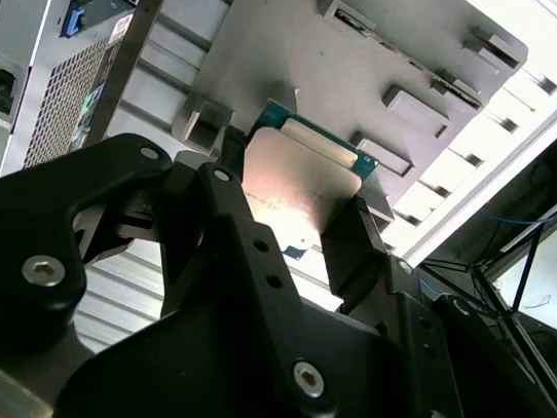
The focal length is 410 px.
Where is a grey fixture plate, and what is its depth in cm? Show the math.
Location: (279, 38)
Endpoints: (234, 0), (470, 119)
Span in pixels = √((470 - 234)² + (119 - 0)²) = 264 px
Physical span ≈ 21.6 cm
Depth = focal length × physical span / span in pixels = 410 × 21.6 / 264 = 33.5 cm
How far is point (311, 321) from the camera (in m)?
0.085
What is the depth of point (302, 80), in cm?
32.8
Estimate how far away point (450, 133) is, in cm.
34.7
